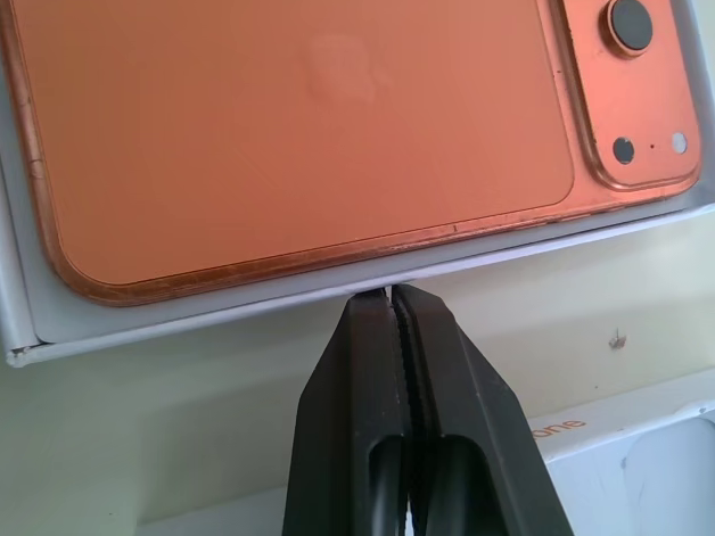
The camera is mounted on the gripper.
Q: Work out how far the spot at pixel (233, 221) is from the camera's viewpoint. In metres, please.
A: 0.084 m
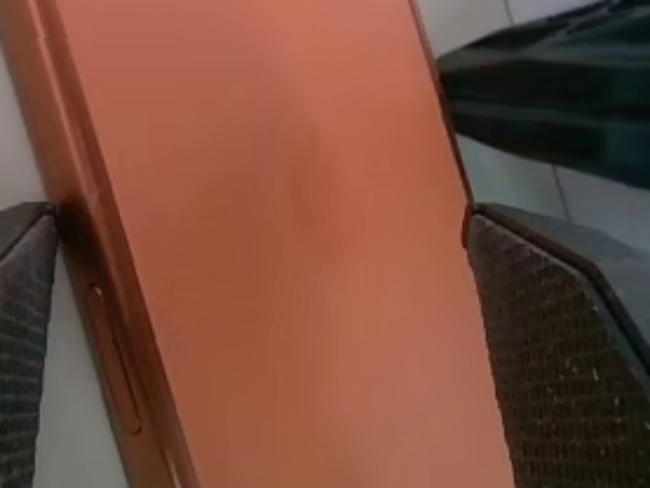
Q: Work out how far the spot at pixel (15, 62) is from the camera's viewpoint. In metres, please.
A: 0.099 m
